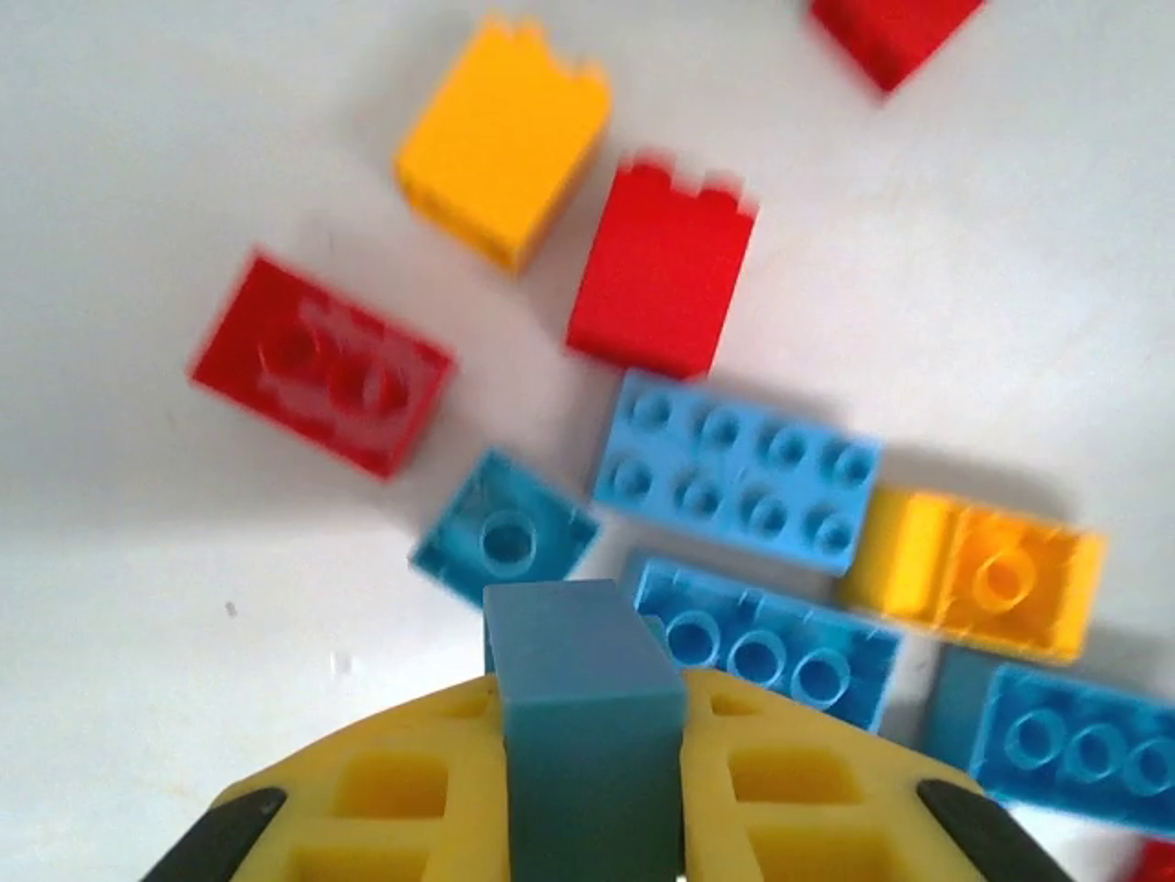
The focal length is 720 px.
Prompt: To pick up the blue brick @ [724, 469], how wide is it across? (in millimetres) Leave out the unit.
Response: 32

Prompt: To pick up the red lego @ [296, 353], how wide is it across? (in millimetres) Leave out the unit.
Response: 30

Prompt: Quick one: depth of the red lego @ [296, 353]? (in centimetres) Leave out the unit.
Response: 15.7

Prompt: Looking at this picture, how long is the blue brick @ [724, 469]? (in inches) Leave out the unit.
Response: 2.5

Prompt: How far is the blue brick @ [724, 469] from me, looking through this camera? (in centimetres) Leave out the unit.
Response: 16.6

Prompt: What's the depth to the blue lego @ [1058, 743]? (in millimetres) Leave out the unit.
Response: 172

